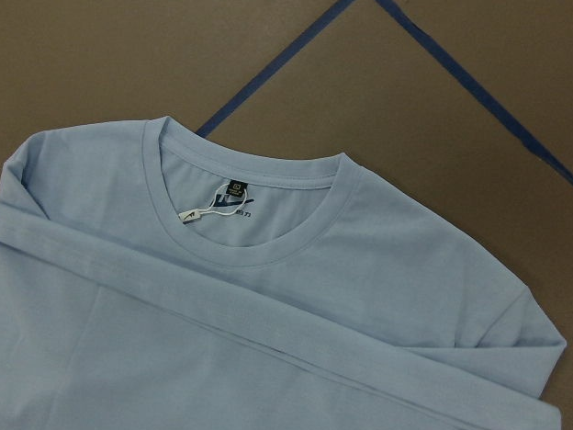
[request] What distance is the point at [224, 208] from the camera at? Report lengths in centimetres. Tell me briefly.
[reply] The camera is separated from the point at [224, 208] by 36.3 centimetres.
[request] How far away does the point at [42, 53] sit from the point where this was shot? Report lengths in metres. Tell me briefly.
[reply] The distance from the camera to the point at [42, 53] is 0.411 metres.
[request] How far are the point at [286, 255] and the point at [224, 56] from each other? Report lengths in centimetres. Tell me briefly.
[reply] Straight-line distance, the point at [286, 255] to the point at [224, 56]: 18.5 centimetres.
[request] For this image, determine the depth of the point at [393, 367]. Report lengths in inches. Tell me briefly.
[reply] The distance between the lens and the point at [393, 367] is 12.9 inches.
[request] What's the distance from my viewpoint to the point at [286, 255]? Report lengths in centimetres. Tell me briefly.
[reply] The z-distance from the camera to the point at [286, 255] is 35.0 centimetres.
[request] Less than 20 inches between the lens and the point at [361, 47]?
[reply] Yep.
